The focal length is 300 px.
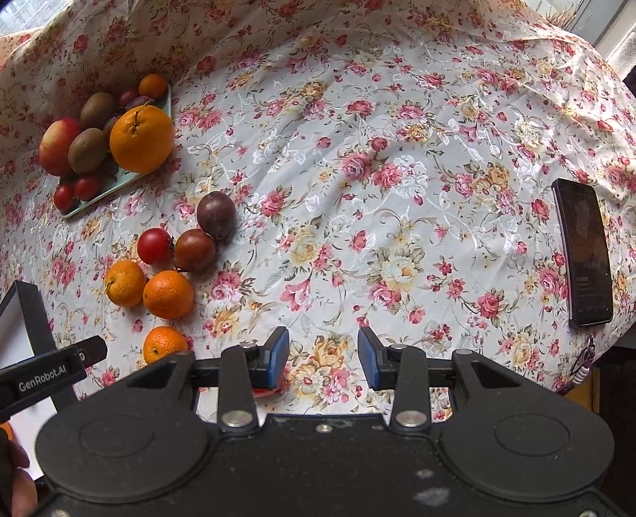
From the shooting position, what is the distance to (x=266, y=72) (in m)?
0.277

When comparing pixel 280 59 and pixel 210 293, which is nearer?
pixel 210 293

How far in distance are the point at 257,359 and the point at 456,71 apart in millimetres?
375

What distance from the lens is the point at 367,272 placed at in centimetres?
23.6

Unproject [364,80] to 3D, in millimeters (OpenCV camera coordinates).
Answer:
(42, -199, 282)

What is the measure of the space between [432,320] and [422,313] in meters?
0.010

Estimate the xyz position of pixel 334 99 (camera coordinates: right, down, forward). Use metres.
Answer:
(0.008, -0.167, 0.276)

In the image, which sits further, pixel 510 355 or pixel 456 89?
pixel 456 89

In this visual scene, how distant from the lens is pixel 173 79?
0.282 m

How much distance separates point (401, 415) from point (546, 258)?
0.269 meters

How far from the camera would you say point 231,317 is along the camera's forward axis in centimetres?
22.9

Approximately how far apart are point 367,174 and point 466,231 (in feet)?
0.333

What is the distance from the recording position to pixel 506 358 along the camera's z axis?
21.8 cm

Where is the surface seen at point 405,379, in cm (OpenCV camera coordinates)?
(2.1, 3.1, 7.3)

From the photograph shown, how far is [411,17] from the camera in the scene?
0.271 metres

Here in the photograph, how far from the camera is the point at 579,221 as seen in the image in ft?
0.751

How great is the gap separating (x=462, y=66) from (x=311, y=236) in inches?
11.58

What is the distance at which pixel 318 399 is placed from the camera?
0.215 m

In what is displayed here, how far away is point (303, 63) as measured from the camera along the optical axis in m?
0.286

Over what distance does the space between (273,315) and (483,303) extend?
0.176 meters
